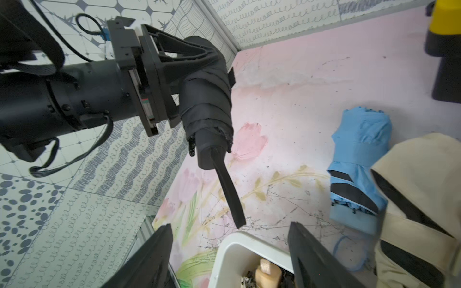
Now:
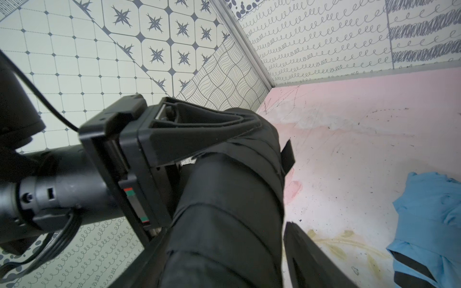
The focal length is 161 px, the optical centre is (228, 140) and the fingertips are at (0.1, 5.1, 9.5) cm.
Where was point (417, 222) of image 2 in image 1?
[345, 145]
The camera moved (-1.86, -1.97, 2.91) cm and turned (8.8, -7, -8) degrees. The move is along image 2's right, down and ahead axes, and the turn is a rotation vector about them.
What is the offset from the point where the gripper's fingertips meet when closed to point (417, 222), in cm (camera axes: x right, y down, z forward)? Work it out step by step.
In image 1: (345, 145)
Lens distortion: small
With the camera's turn undone = (345, 145) rotated by (-8.8, 7, 8) degrees = (378, 192)
Shift in x = 378 - 417 = -39 px
Pixels from centre = 378 - 228 = 150 px
Depth = (focal length * move right - pixels from centre * move ahead) / shift = (161 * (-1.86) - 150 * 2.91) / (-39) = (-299.46 - 436.5) / (-39) = -735.96 / (-39) = 18.9 cm
Right of the camera ≈ 22.2 cm
Down from the camera ≈ 8.9 cm
Offset = (right, down, depth) - fingertips = (22.2, 8.9, 18.9) - (0.1, 5.1, 9.5) = (22.1, 3.8, 9.4) cm
Is that point where the fingertips would close? no
